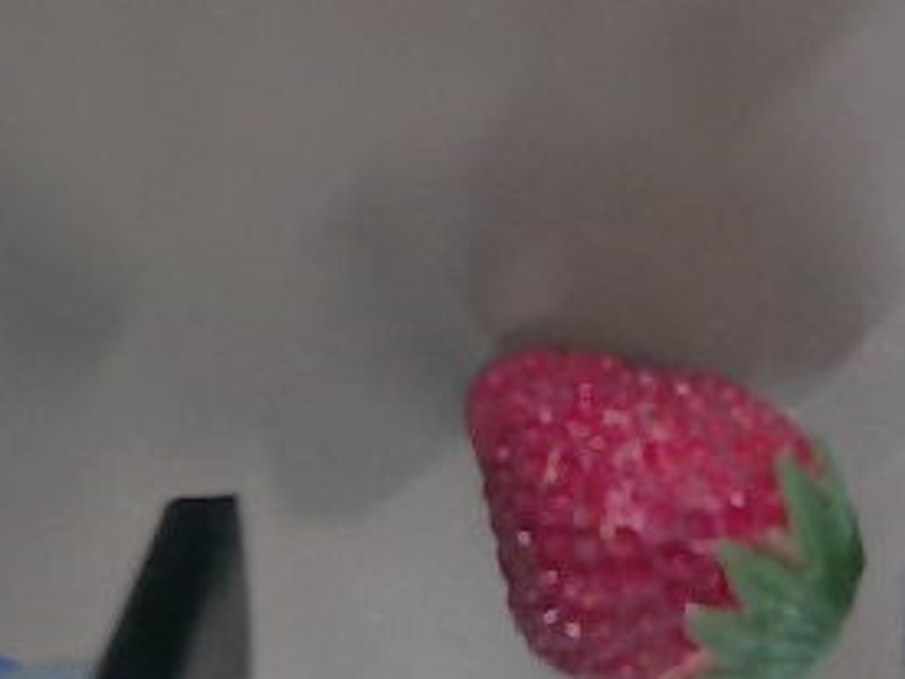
(1) How wide is the strawberry at 673,523 from the gripper's point of view (m)? Number only.
Solution: 0.038
(2) Estimate the camera's range to the strawberry at 673,523. Use m. Number only.
Solution: 0.136
